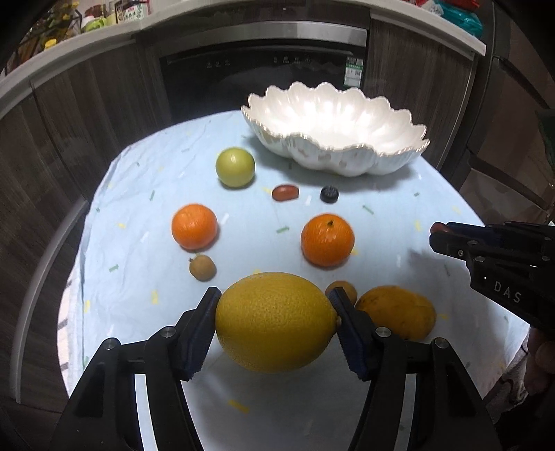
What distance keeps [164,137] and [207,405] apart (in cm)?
44.3

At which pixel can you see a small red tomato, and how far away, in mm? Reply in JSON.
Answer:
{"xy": [285, 193], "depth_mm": 236}

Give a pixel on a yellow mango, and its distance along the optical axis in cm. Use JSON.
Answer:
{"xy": [399, 311], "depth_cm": 12.5}

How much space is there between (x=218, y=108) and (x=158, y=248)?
0.55m

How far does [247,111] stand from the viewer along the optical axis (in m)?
0.27

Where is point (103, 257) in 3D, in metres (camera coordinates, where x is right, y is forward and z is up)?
(-0.204, 0.193, -0.026)

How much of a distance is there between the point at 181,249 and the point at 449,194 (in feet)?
1.22

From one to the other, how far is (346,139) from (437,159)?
47.8 cm

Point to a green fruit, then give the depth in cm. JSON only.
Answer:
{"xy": [235, 167], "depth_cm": 23.1}

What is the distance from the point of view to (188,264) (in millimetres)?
192

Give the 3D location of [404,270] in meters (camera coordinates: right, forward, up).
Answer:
(0.127, 0.180, -0.034)

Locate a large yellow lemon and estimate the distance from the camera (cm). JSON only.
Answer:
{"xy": [274, 321], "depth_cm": 7.7}

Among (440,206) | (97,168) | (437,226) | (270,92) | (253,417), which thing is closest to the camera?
(253,417)

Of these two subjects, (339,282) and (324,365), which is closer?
(324,365)

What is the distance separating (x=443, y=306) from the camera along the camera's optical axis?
0.15 meters

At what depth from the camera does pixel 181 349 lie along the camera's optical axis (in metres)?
0.06

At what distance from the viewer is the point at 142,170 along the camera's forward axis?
0.29 m

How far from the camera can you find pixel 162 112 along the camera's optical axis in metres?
0.57

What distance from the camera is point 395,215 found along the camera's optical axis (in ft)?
0.73

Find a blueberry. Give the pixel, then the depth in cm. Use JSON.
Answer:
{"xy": [330, 193], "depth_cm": 23.4}

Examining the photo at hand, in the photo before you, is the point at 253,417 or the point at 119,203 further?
the point at 119,203

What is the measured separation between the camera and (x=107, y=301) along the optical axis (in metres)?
0.16
